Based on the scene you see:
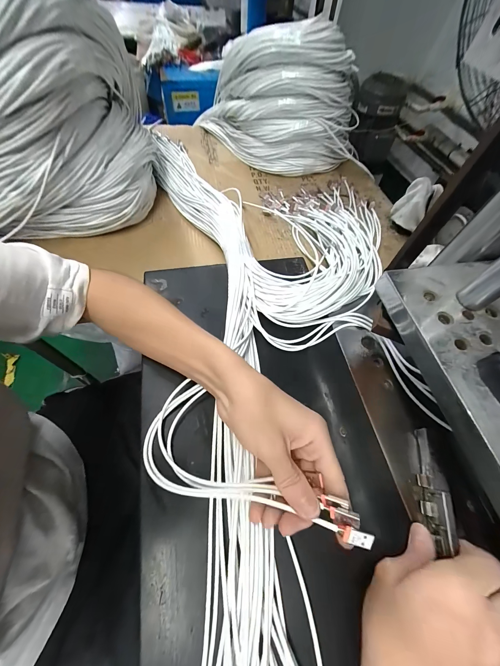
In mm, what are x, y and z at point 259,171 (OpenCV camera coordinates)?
(23, -390, 604)

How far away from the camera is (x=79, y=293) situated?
28.0cm

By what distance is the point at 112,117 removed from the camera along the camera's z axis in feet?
1.339

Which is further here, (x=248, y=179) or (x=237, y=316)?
(x=248, y=179)

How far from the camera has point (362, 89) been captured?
1089 millimetres

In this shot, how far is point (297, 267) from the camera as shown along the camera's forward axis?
0.403 m

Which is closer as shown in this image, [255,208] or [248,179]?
[255,208]

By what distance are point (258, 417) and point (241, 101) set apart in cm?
64.7

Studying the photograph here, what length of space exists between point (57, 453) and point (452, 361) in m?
0.518

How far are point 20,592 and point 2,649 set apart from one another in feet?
0.151

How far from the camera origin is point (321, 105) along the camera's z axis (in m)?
0.486

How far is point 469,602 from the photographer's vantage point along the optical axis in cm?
17.2

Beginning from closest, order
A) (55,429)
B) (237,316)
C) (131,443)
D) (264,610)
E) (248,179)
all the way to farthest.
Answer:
1. (264,610)
2. (237,316)
3. (55,429)
4. (131,443)
5. (248,179)

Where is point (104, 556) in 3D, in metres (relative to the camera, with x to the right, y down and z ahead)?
(-0.229, 0.353, 0.394)

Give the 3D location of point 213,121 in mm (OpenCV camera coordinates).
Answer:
(-98, -575, 679)

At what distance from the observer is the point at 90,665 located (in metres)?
0.325

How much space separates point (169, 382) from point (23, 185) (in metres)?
0.367

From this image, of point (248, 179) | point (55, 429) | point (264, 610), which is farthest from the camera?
point (248, 179)

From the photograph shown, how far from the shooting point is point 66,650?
0.325m

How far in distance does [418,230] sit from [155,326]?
0.362m

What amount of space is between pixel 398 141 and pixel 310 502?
2.323 metres

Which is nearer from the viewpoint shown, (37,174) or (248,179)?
(37,174)

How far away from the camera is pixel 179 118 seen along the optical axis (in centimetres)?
91.9
